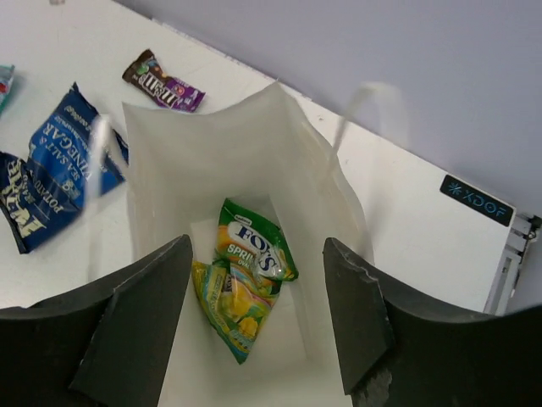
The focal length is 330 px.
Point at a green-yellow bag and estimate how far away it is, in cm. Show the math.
Position in the image: (241, 288)
Edges: (210, 321), (270, 222)
Size in the image = sqrt((270 - 210)^2 + (321 - 222)^2) = 116 px
Physical size: about 13.5 cm
Distance from the camera = focal length * physical size / size in the image = 330 * 13.5 / 116 = 38.4 cm
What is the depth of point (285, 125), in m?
0.247
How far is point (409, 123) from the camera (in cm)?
47.0
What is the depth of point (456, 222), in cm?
47.9
